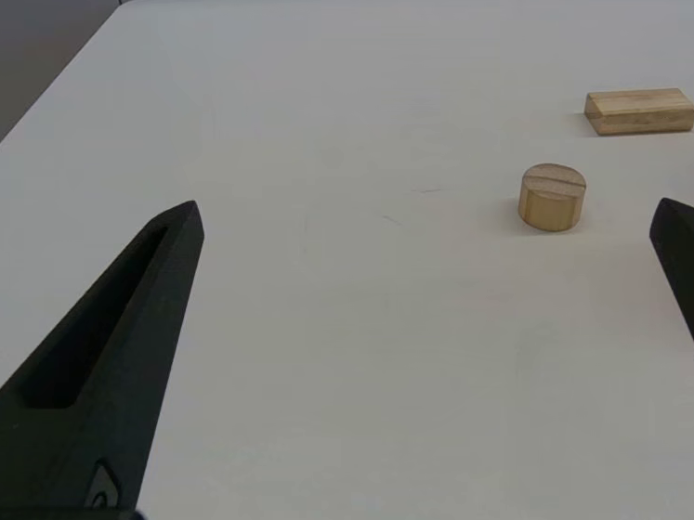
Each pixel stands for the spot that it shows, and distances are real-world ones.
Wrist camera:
| direct distance the spot at pixel <451, 362>–the spot at pixel <477, 190> | 11.9 centimetres |
| closer one (the spot at pixel <522, 152>, the spot at pixel <410, 462>) | the spot at pixel <410, 462> |
| the spot at pixel <477, 190> depth from viewpoint | 32.6 centimetres |
| the spot at pixel <216, 274> observed depth | 29.1 centimetres |
